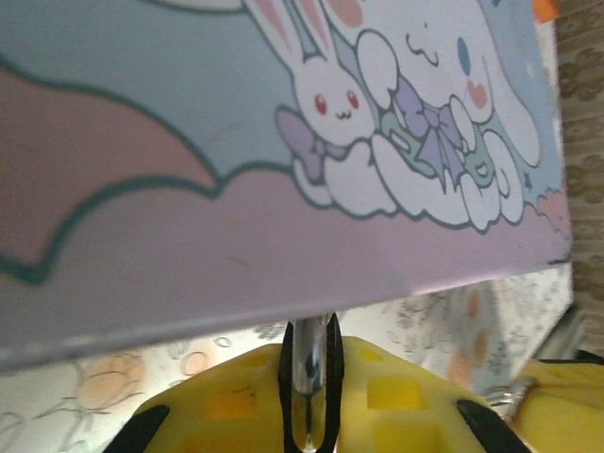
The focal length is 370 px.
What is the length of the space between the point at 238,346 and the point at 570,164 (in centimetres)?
57.2

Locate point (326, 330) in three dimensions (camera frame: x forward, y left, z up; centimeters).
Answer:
(7.6, -0.4, -2.1)

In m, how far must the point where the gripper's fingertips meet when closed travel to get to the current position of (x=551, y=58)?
0.532

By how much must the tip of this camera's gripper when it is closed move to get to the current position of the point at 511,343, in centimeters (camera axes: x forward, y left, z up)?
(24.1, -18.8, -7.3)

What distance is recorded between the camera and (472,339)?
0.275 m

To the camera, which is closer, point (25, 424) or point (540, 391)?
point (25, 424)

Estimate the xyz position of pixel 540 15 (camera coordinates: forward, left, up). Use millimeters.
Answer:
(399, -257, 232)

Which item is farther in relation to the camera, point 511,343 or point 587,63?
point 587,63

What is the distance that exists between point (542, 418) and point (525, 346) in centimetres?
29.2

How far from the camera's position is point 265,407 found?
0.208ft

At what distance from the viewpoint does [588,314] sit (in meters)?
0.528

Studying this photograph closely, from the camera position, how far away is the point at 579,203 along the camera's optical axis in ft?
1.694

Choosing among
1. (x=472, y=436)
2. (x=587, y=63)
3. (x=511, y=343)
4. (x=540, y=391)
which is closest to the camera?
(x=472, y=436)

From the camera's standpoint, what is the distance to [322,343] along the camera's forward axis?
0.242 feet

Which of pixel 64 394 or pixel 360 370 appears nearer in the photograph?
pixel 360 370

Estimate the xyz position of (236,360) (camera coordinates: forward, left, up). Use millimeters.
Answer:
(81, 15, -30)

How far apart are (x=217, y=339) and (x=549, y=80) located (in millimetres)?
504

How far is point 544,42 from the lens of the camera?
1.406 ft

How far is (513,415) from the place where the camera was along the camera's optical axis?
4.58 inches

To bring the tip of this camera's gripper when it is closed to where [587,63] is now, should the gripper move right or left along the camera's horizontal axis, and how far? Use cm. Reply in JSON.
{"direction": "right", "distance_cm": 37.7}

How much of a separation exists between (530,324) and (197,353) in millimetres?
370

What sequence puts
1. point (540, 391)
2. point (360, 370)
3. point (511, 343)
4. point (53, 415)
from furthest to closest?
point (511, 343) → point (540, 391) → point (53, 415) → point (360, 370)

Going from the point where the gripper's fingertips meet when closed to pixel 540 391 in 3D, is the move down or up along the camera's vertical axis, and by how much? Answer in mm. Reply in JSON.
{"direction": "down", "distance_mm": 18}

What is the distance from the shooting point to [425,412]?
60 millimetres

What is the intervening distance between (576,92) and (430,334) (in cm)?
47.3

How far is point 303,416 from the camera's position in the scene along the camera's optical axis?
0.235 feet
